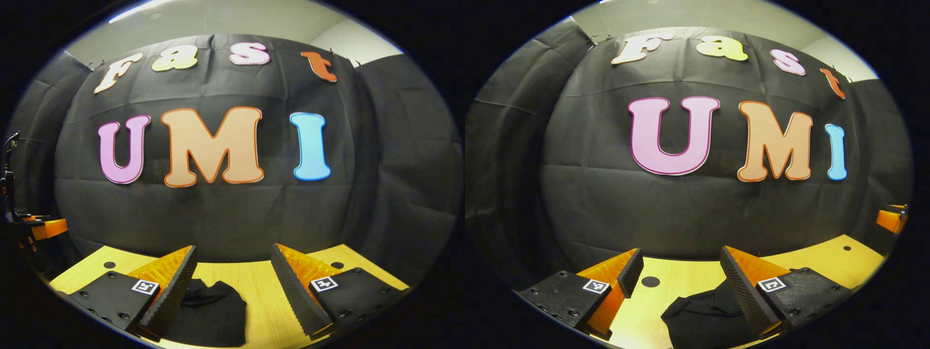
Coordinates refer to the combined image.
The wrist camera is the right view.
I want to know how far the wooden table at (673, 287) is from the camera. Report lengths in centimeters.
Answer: Approximately 30.1 cm.
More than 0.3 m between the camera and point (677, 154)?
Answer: Yes.
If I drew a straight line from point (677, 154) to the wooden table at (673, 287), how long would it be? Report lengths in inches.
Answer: Approximately 17.4 in.
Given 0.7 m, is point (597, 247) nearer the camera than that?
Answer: Yes.
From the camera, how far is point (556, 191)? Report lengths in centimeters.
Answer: Approximately 43.3 cm.
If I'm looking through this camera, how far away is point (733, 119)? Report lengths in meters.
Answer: Approximately 0.466 m.
